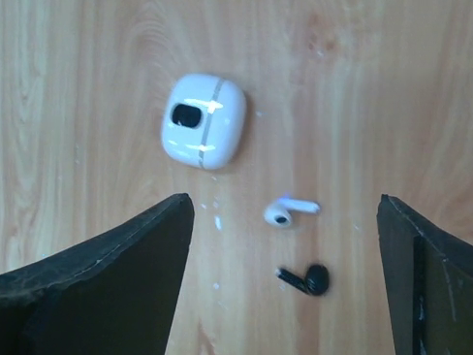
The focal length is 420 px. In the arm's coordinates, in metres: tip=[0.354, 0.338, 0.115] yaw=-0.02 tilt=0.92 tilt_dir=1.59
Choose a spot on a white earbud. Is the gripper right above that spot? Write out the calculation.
White earbud: pixel (275, 213)
Going straight down, the gripper lands at: (298, 195)
Error right in the image ~ -0.012 m
Error up in the image ~ -0.010 m
Image right, in the arm's axes = (cos(yaw), sin(yaw)) = (cos(-0.02), sin(-0.02)) = (1.000, -0.020)
Image up, in the arm's axes = (-sin(yaw), cos(yaw)) = (0.020, 1.000)
Move = error right * image right + error up * image up = -0.012 * (1.000, -0.020) + (-0.010) * (0.020, 1.000) = (-0.012, -0.010) m
Goal = tip + move = (0.354, 0.338) + (-0.012, -0.010) = (0.342, 0.328) m
Length of the move = sqrt((-0.012)**2 + (-0.010)**2) = 0.016 m
Lined up (within 0.02 m)? 0.016 < 0.02, so yes
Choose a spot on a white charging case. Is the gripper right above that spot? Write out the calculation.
White charging case: pixel (204, 114)
Going straight down, the gripper lands at: (298, 195)
Error right in the image ~ -0.050 m
Error up in the image ~ 0.046 m
Image right, in the arm's axes = (cos(yaw), sin(yaw)) = (cos(-0.02), sin(-0.02)) = (1.000, -0.020)
Image up, in the arm's axes = (-sin(yaw), cos(yaw)) = (0.020, 1.000)
Move = error right * image right + error up * image up = -0.050 * (1.000, -0.020) + 0.046 * (0.020, 1.000) = (-0.049, 0.047) m
Goal = tip + move = (0.354, 0.338) + (-0.049, 0.047) = (0.305, 0.385) m
Length of the move = sqrt((-0.049)**2 + 0.047**2) = 0.068 m
Lined up (within 0.02 m)? 0.068 >= 0.02, so no
